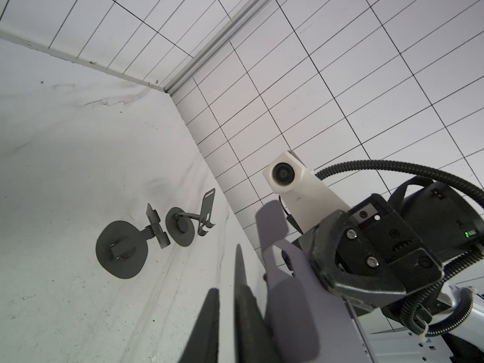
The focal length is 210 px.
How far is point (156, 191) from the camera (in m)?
0.458
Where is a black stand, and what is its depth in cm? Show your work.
Location: (122, 247)
Edge pixels: (99, 261), (161, 229)
Size in pixels = √((161 - 99)² + (261 - 229)²) = 70 px
Actual size ≈ 10.2 cm
Depth = focal length · actual size / size in pixels = 210 · 10.2 / 70 = 30.6 cm
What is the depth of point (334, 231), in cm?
15.0
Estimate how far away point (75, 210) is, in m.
0.300
